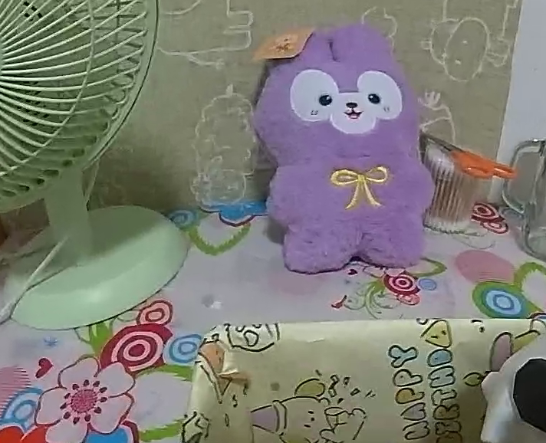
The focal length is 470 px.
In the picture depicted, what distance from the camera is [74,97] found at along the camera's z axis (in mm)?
243

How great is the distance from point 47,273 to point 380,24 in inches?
14.52

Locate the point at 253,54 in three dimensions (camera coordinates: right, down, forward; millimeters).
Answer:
(-22, -162, 435)

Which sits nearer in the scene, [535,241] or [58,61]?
[58,61]

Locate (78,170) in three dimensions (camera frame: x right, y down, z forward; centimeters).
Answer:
(-12.4, -3.9, 28.6)

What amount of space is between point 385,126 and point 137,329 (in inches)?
9.53

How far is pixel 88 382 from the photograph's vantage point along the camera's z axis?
28.2 centimetres

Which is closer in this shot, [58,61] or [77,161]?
[58,61]

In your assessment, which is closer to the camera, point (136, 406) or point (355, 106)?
point (136, 406)

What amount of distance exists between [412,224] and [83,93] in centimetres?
26.4

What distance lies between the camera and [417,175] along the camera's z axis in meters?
0.38

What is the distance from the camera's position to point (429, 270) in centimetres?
37.7

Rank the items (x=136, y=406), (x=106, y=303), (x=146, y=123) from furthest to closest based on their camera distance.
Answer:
(x=146, y=123)
(x=106, y=303)
(x=136, y=406)

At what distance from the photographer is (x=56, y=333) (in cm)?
32.8

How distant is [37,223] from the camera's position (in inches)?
19.11

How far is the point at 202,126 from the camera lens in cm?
46.5

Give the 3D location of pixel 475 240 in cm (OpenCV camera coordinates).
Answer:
(19.2, 1.2, 42.3)

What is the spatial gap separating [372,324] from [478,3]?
39.1 cm

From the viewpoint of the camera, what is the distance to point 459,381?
176 millimetres

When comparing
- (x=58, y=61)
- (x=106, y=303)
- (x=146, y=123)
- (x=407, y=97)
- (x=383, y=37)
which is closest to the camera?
(x=58, y=61)

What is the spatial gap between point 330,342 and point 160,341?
180 mm

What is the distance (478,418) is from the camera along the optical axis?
0.18 metres

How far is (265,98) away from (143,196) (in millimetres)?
183
